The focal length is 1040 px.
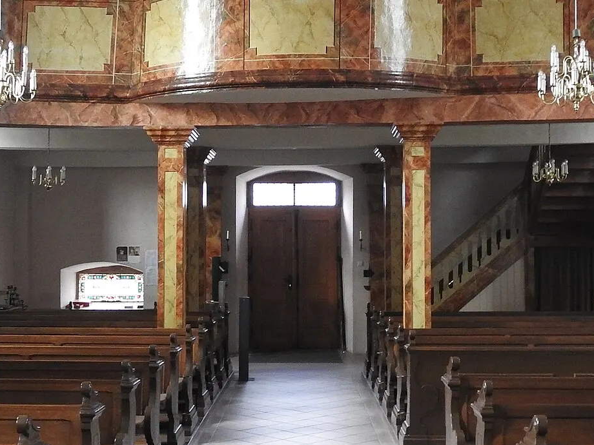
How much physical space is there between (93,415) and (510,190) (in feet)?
45.1

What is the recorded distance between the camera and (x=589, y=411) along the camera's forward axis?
4899mm

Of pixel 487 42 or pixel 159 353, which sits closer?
pixel 159 353

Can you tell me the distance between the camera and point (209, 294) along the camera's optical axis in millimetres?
15728

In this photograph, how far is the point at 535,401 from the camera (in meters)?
5.76

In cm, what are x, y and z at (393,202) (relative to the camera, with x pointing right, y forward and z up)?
(139, 1503, 28)

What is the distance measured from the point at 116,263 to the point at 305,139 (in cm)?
464

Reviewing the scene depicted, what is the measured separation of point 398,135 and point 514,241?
20.2ft

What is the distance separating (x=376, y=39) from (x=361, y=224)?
7597mm

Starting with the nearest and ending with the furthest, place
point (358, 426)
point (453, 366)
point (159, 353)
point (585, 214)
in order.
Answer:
point (453, 366) < point (159, 353) < point (358, 426) < point (585, 214)

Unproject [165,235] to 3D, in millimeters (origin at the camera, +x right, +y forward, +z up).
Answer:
(-1417, 11147, -143)

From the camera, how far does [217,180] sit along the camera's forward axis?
16184 mm

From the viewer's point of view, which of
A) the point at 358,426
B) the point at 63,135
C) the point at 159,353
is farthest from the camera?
the point at 63,135

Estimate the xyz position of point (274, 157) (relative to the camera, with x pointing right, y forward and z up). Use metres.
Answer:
(-0.36, 16.24, 1.02)

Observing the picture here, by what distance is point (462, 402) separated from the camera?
605cm

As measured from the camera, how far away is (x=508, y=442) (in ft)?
16.6

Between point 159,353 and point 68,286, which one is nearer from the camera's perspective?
point 159,353

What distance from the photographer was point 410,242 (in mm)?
11048

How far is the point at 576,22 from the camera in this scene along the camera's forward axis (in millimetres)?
10475

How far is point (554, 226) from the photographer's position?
53.9ft

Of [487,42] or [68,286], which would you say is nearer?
[487,42]

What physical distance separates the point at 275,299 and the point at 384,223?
10.4 ft

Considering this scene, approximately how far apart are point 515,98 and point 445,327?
248cm
